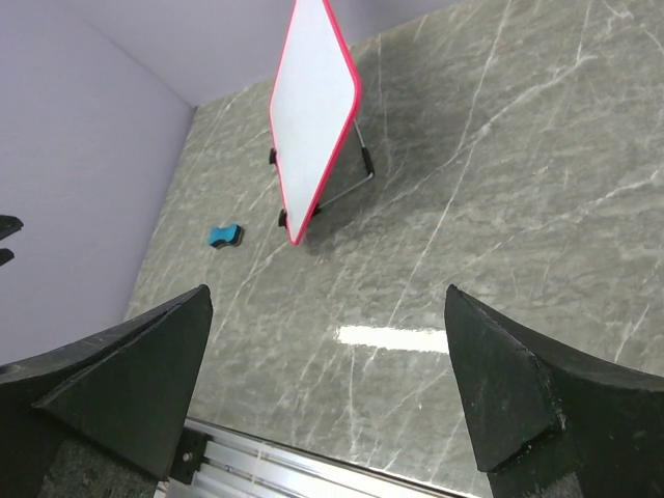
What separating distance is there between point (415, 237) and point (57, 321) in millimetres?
719

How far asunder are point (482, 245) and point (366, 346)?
0.619 feet

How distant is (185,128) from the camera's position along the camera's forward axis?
3.455 ft

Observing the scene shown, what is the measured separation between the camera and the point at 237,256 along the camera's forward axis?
72.7 centimetres

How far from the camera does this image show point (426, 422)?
0.44 m

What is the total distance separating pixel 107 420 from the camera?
79 millimetres

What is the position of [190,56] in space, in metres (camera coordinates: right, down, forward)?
(-0.335, -0.426, 0.903)

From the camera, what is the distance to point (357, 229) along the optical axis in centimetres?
59.8

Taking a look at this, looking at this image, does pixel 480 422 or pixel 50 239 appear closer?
pixel 480 422

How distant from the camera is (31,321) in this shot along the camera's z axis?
756 mm

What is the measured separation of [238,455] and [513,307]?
413 millimetres

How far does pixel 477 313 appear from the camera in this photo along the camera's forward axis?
4.58 inches

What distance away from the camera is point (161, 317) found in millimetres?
104

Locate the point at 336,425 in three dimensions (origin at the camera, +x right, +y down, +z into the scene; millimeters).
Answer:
(-4, 218, 496)

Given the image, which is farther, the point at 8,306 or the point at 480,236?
the point at 8,306

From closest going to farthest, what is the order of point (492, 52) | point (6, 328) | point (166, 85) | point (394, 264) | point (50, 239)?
1. point (394, 264)
2. point (492, 52)
3. point (6, 328)
4. point (50, 239)
5. point (166, 85)

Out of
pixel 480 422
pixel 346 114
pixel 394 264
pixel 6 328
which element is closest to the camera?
pixel 480 422

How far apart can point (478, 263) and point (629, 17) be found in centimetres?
35.4

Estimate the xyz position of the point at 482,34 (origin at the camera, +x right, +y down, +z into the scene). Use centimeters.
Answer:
(21.4, -31.9, 60.7)

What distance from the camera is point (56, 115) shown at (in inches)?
31.95

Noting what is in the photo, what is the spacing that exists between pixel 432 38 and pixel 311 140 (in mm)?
297

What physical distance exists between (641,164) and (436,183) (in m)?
0.23
